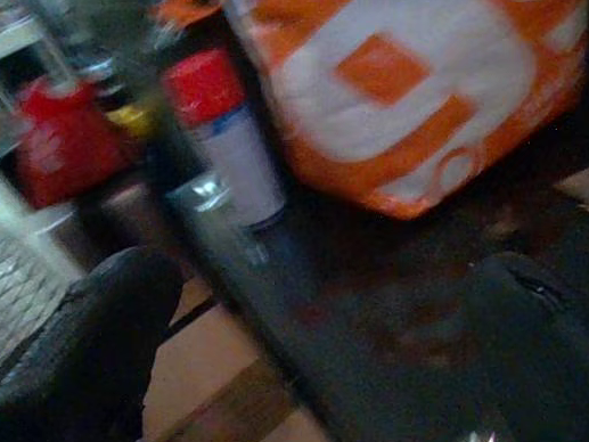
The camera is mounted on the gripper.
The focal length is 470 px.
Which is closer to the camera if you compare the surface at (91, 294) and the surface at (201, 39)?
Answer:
the surface at (91, 294)
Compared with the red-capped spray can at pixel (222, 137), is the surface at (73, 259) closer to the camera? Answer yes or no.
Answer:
no
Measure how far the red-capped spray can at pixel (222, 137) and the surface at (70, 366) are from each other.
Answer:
~15.4 inches
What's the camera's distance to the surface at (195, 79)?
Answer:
~15.8 inches
